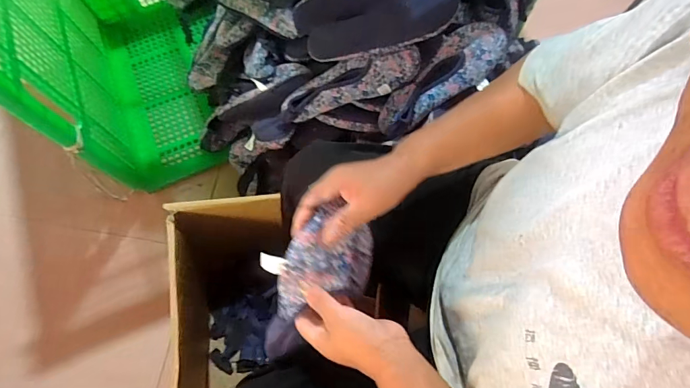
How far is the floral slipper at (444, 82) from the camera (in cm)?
75.8
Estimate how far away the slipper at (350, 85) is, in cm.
76.0
